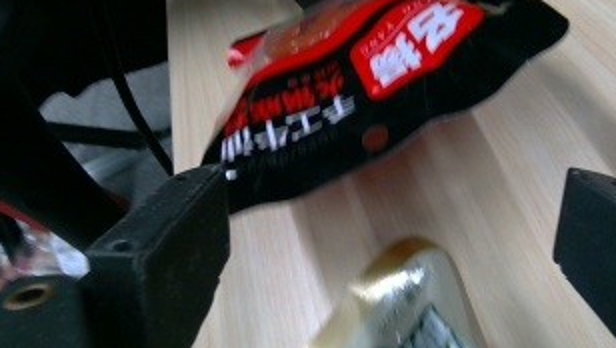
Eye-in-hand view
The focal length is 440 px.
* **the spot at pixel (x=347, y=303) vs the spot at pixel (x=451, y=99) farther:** The spot at pixel (x=347, y=303)
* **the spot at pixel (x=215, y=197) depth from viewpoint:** 9 cm
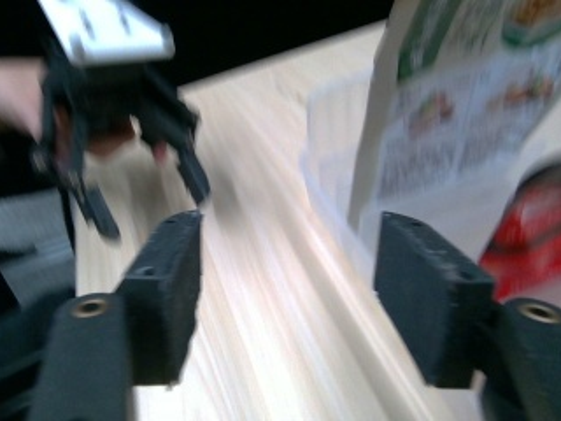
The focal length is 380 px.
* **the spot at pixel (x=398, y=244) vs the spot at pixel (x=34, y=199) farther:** The spot at pixel (x=34, y=199)
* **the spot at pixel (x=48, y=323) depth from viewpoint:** 31 cm
